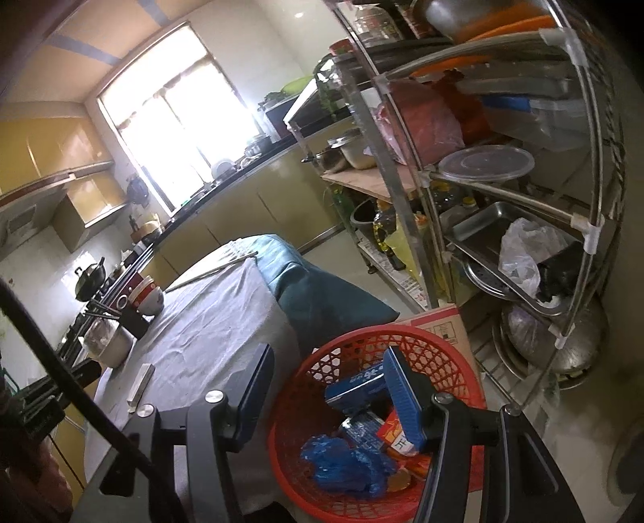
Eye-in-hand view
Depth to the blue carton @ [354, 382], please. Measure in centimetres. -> Around 29.6 centimetres
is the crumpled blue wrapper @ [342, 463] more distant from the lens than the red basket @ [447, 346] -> No
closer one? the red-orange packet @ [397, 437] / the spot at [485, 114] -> The red-orange packet @ [397, 437]
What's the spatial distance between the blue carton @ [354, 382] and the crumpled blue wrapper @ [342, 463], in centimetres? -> Around 11.3 centimetres
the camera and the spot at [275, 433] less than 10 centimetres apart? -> No
